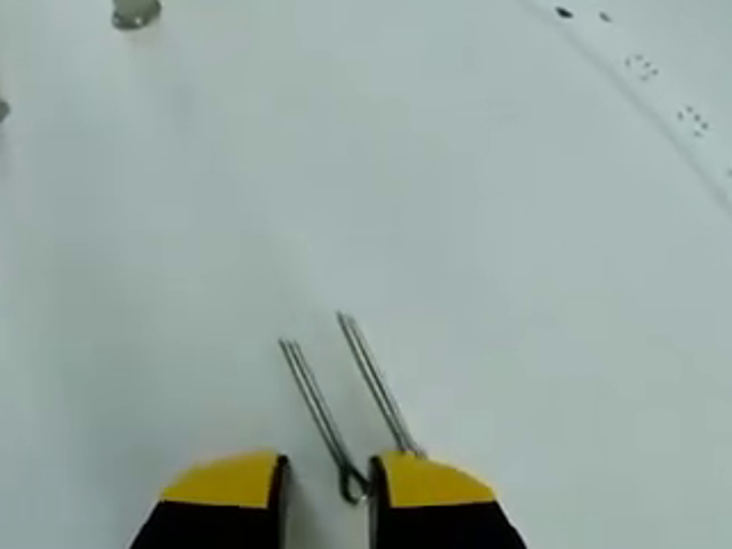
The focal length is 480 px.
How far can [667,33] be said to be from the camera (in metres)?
0.26

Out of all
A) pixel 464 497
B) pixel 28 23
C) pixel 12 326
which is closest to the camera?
pixel 464 497

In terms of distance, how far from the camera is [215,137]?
0.17 m

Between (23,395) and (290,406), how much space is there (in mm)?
85

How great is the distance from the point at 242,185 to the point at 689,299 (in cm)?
18.3

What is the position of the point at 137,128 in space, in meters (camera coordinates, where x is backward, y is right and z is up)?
(-0.166, -0.088, 0.056)

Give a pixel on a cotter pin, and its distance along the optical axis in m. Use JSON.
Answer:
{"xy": [331, 429], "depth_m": 0.133}

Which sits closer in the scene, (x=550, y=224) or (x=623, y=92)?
(x=550, y=224)

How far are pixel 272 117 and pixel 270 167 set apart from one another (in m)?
0.03

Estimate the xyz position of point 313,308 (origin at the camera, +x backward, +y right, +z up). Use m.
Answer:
(-0.147, -0.016, -0.010)

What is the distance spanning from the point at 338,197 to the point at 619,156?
13.2cm

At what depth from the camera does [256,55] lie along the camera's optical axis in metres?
0.19

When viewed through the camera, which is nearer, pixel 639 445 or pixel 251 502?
pixel 251 502

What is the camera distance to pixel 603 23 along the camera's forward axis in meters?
0.24

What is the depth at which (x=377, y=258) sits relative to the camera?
0.516 feet

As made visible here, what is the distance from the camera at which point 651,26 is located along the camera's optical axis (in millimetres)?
257

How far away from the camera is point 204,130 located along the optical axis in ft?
0.56

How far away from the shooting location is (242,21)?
0.654 feet
